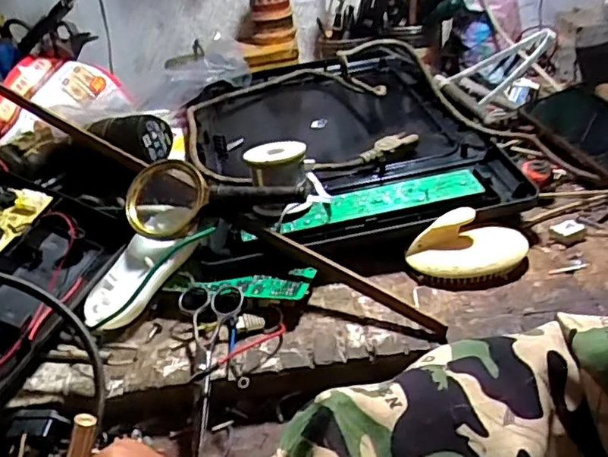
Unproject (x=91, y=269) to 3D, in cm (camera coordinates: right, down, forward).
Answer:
(-17.1, 3.3, 48.0)

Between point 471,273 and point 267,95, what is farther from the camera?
point 267,95

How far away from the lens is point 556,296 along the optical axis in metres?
0.427

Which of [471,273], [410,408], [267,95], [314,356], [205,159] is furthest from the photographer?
[267,95]

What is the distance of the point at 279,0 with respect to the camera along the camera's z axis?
0.804 meters

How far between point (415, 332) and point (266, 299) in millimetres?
108

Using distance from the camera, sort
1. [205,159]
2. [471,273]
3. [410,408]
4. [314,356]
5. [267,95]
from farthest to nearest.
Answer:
[267,95]
[205,159]
[471,273]
[314,356]
[410,408]

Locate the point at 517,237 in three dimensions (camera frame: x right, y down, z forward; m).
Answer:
(0.169, 0.007, 0.473)

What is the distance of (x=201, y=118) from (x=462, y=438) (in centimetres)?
48.8

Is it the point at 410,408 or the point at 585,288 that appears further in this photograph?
the point at 585,288

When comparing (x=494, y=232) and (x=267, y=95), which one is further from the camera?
(x=267, y=95)

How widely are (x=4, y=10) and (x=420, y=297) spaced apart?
0.740 meters

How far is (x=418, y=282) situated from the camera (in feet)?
1.501

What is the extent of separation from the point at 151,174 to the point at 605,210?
38.3cm

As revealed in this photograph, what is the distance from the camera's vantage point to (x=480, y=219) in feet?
1.563

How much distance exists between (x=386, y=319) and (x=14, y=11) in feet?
2.374

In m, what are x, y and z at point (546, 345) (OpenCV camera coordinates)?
(0.137, 0.066, 0.336)

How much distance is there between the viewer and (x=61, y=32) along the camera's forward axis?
82.0 centimetres

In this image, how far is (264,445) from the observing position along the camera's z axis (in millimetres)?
378

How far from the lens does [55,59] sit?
72.5 centimetres

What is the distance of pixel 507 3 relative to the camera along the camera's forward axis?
760 mm

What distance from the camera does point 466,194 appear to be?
0.498m

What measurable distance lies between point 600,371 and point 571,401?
0.082 ft
